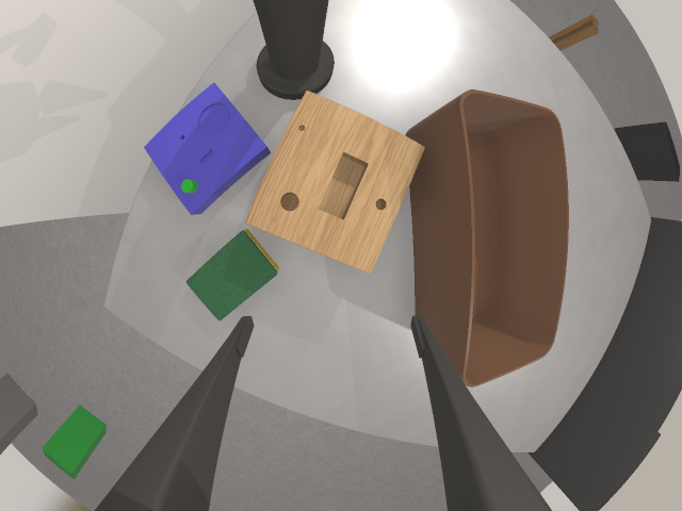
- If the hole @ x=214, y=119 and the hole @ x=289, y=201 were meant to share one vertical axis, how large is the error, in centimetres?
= 12.7
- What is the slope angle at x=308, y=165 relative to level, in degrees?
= 0
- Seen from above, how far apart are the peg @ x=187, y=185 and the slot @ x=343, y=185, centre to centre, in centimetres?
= 15.5
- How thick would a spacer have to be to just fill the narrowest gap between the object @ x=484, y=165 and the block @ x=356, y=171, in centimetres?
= 0.8
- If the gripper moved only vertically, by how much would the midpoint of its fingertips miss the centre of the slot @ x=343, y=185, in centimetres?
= 6.8
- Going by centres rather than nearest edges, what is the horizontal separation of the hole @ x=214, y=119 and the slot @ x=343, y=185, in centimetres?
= 15.5
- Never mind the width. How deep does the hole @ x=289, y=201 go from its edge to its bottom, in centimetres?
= 2.1
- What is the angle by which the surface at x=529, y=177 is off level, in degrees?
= 90
